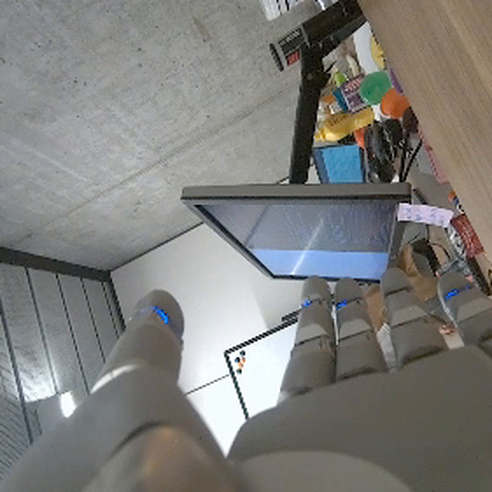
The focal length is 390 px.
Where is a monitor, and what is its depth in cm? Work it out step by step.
Position in the image: (309, 230)
Endpoints: (216, 231), (400, 231)
Apparent size = 400 - 216 = 184 px
True size ≈ 35.8 cm
Depth = focal length * true size / apparent size = 390 * 35.8 / 184 = 75.9 cm
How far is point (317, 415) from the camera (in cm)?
6.8
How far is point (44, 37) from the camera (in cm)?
102.5
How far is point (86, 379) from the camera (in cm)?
201.0
